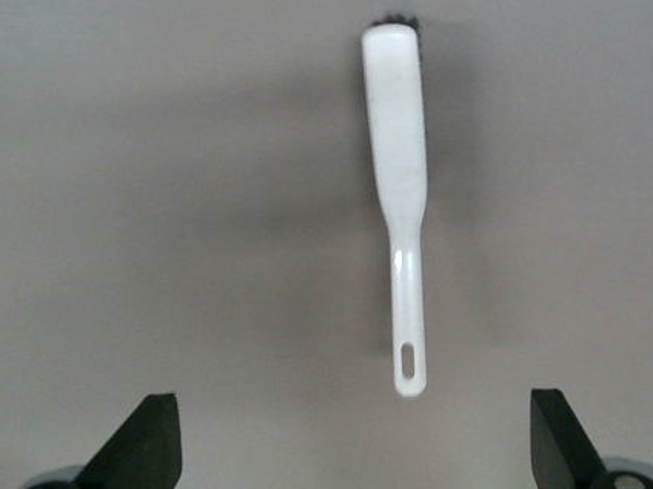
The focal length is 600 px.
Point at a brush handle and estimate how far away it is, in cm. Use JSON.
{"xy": [407, 251], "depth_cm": 47.2}
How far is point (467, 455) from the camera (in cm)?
57.0
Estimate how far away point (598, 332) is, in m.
0.52
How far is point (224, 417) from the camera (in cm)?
57.8
